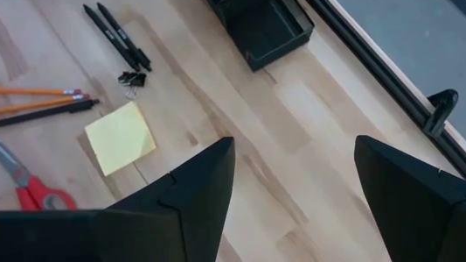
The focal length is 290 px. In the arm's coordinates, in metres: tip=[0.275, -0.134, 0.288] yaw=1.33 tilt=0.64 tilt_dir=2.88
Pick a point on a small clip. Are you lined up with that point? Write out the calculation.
Small clip: pixel (131, 78)
Going straight down, the gripper lands at: (279, 176)
Offset right in the picture ≈ -0.217 m
Offset up in the picture ≈ 0.137 m
Picture right, in the arm's axes = (cos(yaw), sin(yaw)) = (cos(1.33), sin(1.33)) = (0.238, 0.971)
Picture up, in the arm's axes = (-sin(yaw), cos(yaw)) = (-0.971, 0.238)
Move = offset right · picture right + offset up · picture up = -0.217 · (0.238, 0.971) + 0.137 · (-0.971, 0.238) = (-0.185, -0.178) m
Target = tip + move = (0.275, -0.134) + (-0.185, -0.178) = (0.090, -0.312) m
Distance to move = √((-0.185)² + (-0.178)²) = 0.257 m
Lined up (within 0.02 m)? 0.257 ≥ 0.02, so no
